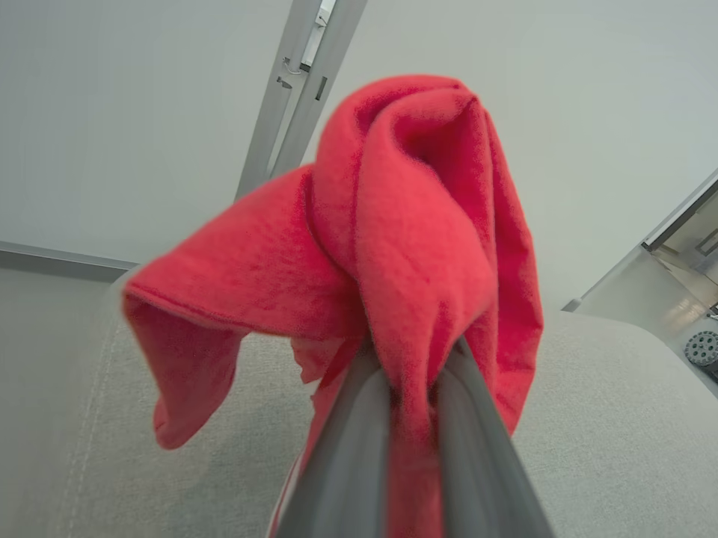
Between the surface at x=143, y=485 and the surface at x=128, y=340, the one lying at greater depth is the surface at x=128, y=340.
distance from the surface at x=128, y=340 to the surface at x=613, y=125 is roughly 79 cm
The surface at x=47, y=42 appears at a camera distance of 43 cm.
The distance from the camera to the surface at x=220, y=69 comes out to 48 cm.
